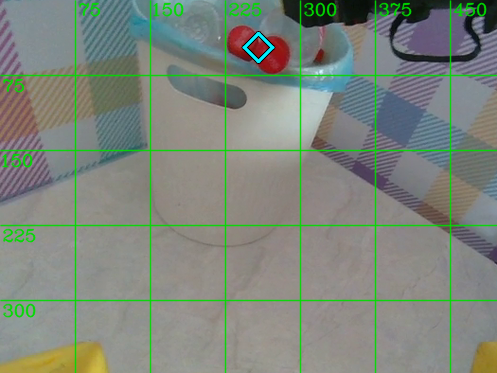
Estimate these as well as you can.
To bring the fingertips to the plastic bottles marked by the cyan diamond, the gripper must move 24 millimetres to the left, 67 millimetres up and 297 millimetres forward.
